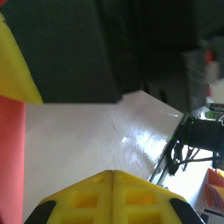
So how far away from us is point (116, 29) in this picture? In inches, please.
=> Maybe 3.0 inches.
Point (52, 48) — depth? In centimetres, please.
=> Looks like 6.7 centimetres.
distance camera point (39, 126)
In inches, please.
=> I'd estimate 4.8 inches.
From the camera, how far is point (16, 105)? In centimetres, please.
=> It's about 10.7 centimetres away.
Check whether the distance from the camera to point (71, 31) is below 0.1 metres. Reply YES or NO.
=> YES.
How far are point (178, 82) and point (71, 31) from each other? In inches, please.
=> Around 1.7 inches, point to point.
